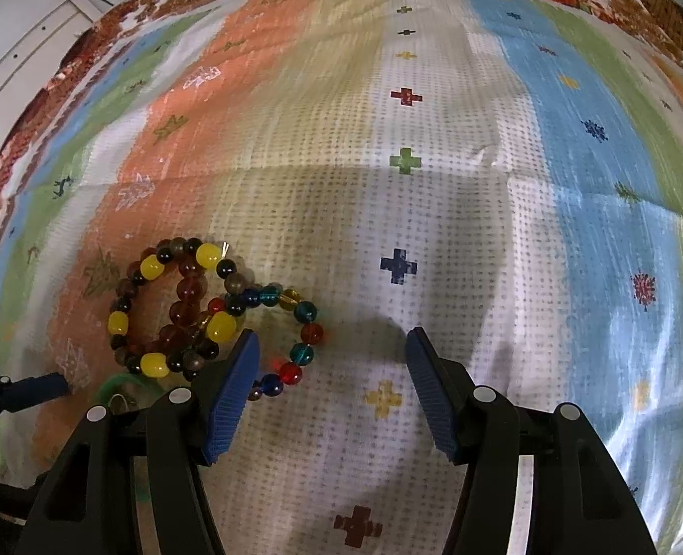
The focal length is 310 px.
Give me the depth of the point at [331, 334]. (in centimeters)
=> That's 13 centimeters.
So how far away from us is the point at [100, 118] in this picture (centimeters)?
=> Roughly 25 centimeters.
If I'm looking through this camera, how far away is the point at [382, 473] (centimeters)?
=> It's roughly 10 centimeters from the lens.
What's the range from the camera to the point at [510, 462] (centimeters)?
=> It's 5 centimeters away.
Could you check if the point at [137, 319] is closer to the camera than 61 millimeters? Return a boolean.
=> false
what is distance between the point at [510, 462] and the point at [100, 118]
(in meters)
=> ~0.46 meters
